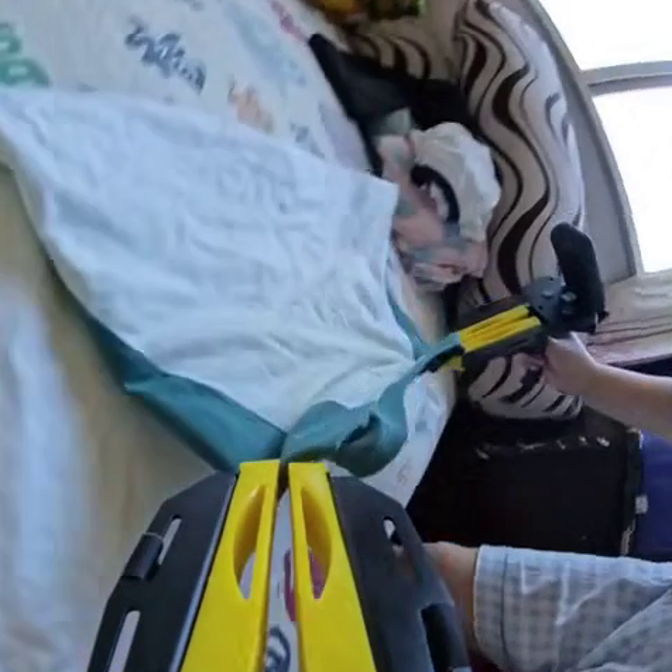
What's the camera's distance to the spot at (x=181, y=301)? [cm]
25.5 centimeters
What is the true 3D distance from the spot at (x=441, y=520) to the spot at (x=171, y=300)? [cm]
92.7 centimeters
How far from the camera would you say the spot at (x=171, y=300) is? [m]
0.248 meters
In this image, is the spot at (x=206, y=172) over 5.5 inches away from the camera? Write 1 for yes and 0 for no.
1
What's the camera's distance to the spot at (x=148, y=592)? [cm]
6.2 centimeters
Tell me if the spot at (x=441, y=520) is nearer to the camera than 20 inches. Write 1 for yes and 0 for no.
0
